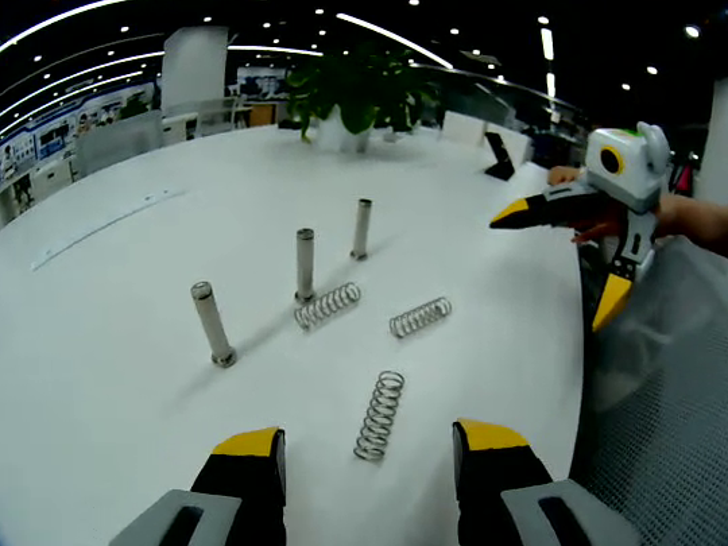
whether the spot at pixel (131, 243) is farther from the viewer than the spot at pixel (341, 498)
yes
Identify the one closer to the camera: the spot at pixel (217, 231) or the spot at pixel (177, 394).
the spot at pixel (177, 394)
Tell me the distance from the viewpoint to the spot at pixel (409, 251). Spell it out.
thirty centimetres
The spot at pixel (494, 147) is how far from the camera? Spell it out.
seventy-one centimetres
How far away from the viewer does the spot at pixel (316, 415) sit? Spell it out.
fourteen centimetres
